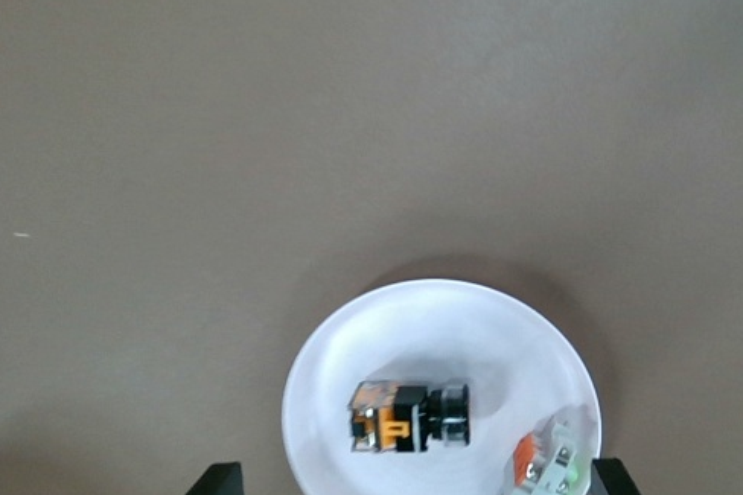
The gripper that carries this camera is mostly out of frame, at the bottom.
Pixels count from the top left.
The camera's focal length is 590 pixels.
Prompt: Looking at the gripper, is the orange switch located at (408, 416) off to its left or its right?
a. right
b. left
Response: b. left

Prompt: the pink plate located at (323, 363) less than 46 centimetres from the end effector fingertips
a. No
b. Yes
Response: b. Yes

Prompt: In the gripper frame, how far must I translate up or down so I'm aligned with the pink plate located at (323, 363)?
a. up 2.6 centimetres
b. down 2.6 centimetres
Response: b. down 2.6 centimetres

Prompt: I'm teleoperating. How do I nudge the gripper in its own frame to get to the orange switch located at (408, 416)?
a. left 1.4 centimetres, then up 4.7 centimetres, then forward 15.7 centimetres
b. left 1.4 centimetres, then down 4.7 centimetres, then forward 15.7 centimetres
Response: b. left 1.4 centimetres, then down 4.7 centimetres, then forward 15.7 centimetres

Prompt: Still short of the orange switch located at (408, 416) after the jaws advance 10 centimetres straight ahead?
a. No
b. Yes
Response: b. Yes

